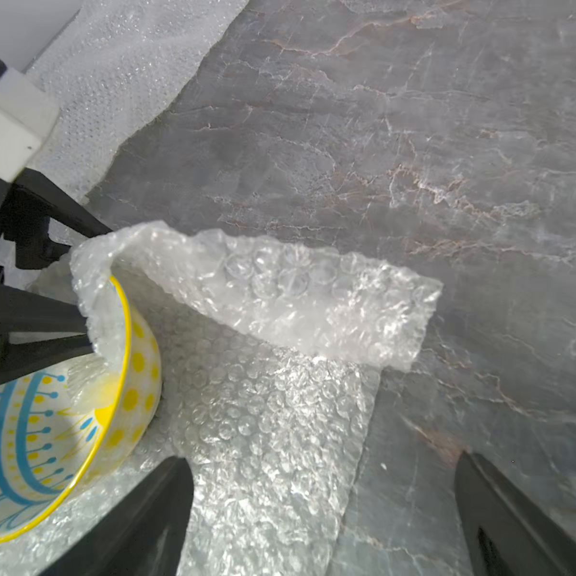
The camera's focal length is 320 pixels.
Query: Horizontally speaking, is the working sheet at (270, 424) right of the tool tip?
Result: No
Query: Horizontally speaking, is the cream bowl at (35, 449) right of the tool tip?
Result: No
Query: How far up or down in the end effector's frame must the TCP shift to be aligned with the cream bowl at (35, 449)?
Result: Move the gripper 70 mm down.
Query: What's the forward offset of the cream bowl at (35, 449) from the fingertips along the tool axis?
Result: About 60 mm along the axis.
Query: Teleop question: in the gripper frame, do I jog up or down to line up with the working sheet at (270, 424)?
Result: Go down.
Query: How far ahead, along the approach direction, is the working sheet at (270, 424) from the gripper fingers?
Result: 61 mm ahead.
